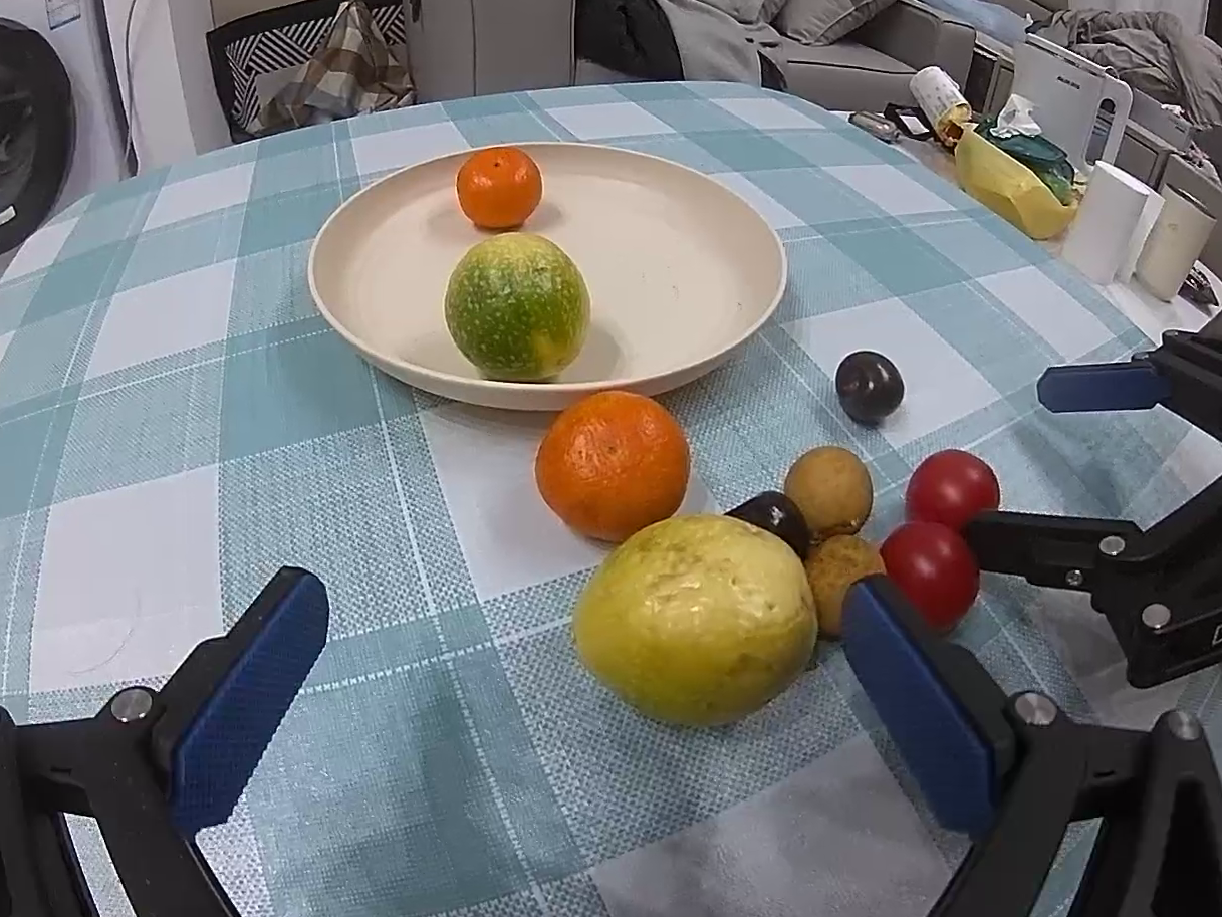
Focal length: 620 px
I need to know which of the green-yellow fruit at (518,297) and the cream plate is farther from the camera. The cream plate
Width of the green-yellow fruit at (518,297) please. (Unit: centimetres) 4.7 centimeters
Is it the white jug or the yellow-green fruit at (697,619) that's closer to the camera? The yellow-green fruit
